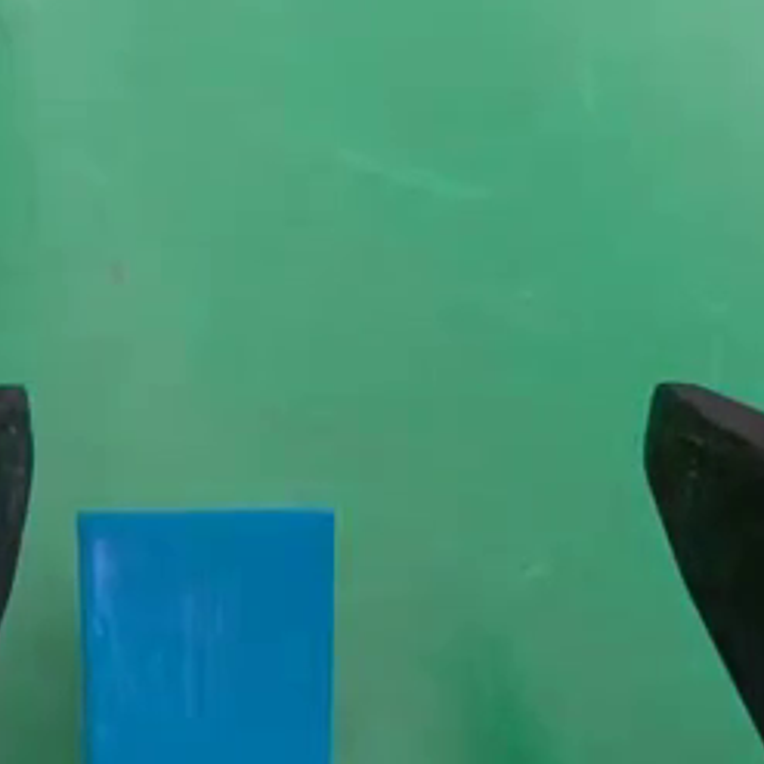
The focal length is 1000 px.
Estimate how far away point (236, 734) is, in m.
0.106
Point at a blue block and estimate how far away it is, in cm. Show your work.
Position in the image: (205, 583)
Edge pixels: (85, 657), (329, 657)
Size in the image = 329 - 85 = 244 px
Physical size ≈ 2.6 cm
Depth = focal length × physical size / size in the image = 1000 × 2.6 / 244 = 10.7 cm
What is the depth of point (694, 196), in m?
0.182
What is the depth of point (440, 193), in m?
0.179
